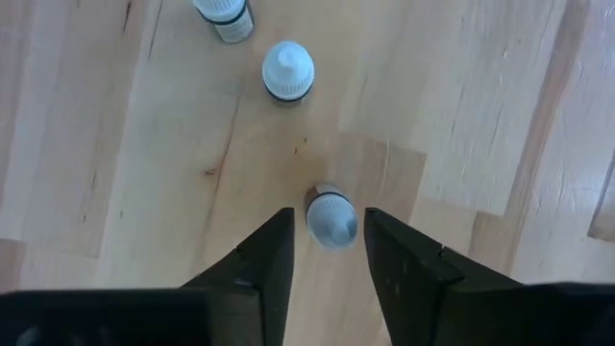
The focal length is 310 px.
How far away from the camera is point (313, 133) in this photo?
138 mm

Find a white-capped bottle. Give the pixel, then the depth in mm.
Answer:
(332, 213), 105 mm

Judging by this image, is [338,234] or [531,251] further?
[531,251]

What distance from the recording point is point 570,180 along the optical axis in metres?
0.145

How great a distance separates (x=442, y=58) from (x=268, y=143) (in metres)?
0.086

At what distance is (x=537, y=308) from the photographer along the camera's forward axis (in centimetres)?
4.0

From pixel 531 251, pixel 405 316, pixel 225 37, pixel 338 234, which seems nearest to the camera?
pixel 405 316

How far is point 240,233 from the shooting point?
0.140 metres

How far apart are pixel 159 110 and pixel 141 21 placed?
0.037m

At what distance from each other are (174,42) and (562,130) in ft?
0.586

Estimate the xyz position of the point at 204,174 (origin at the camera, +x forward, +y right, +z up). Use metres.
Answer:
(0.137, -0.045, -0.001)

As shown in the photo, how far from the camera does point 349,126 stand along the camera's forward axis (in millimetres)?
138

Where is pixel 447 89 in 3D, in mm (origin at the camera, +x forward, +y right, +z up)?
(139, 63, 37)

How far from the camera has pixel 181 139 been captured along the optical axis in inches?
5.33

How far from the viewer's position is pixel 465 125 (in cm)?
14.1

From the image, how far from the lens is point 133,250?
139 mm

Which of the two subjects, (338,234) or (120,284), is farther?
(120,284)

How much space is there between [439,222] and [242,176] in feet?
0.303
